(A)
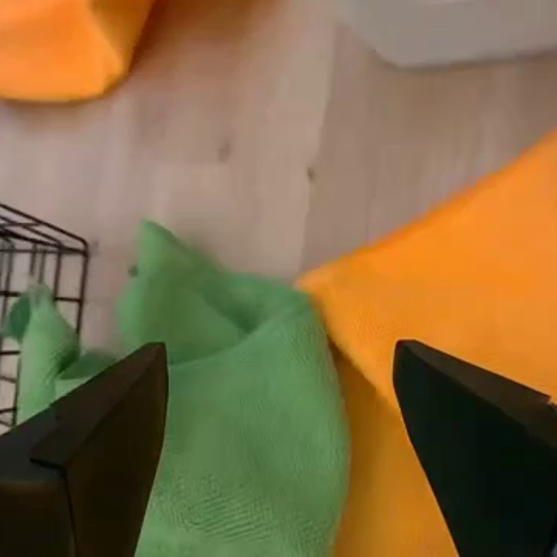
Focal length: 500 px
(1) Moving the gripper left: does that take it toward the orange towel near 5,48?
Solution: yes
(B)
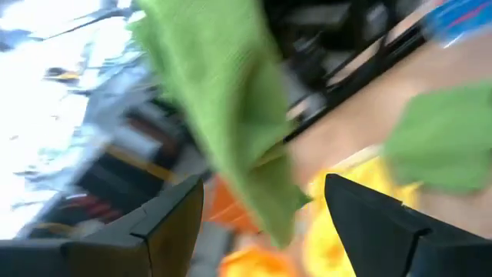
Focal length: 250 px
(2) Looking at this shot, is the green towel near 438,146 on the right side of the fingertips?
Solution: yes
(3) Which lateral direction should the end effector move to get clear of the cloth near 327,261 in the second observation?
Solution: left
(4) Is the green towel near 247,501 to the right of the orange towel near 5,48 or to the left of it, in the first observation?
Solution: right
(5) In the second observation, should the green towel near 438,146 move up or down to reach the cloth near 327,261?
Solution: down
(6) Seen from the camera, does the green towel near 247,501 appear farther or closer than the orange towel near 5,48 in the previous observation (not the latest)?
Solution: closer
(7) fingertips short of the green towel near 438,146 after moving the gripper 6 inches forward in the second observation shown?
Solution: yes
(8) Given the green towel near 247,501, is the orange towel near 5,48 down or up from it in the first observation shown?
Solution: up
